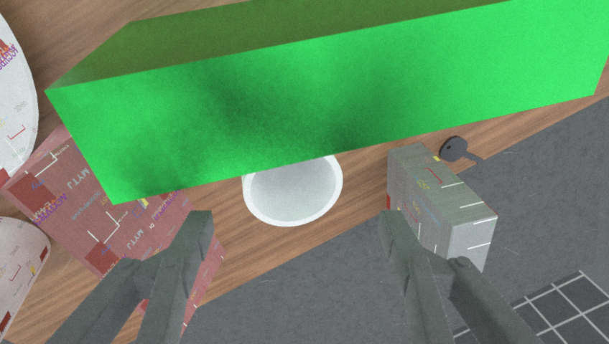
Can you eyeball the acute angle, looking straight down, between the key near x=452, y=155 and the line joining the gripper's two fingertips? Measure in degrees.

27 degrees

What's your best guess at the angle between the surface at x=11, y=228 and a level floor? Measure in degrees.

90 degrees

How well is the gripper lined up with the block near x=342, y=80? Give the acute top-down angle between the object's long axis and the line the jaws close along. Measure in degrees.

9 degrees

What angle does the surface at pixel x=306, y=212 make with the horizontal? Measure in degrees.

90 degrees

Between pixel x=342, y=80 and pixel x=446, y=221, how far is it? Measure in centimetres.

13 cm

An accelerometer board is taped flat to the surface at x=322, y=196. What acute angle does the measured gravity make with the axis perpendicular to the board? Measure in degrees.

90 degrees

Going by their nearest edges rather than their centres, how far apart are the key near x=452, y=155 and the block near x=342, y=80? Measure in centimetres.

8 cm

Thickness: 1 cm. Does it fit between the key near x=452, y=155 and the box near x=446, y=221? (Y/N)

Y

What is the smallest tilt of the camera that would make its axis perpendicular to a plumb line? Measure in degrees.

55 degrees

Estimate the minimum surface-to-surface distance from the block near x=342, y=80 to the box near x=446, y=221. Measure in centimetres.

8 cm

